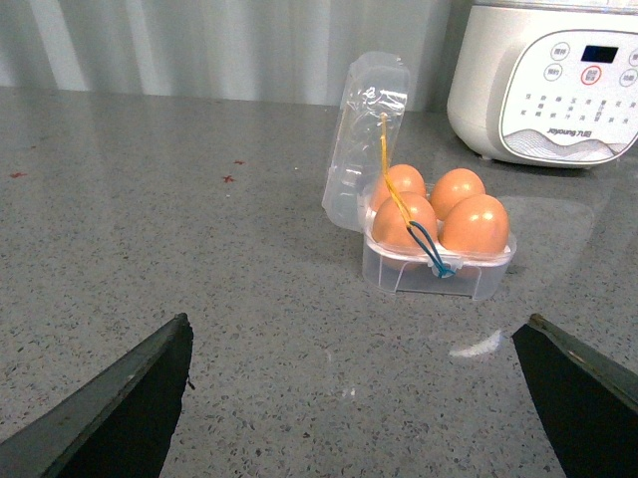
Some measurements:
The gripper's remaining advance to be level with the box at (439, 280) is 5 inches.
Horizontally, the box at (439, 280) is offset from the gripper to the right.
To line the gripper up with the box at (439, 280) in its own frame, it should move 3 inches right and 3 inches down.
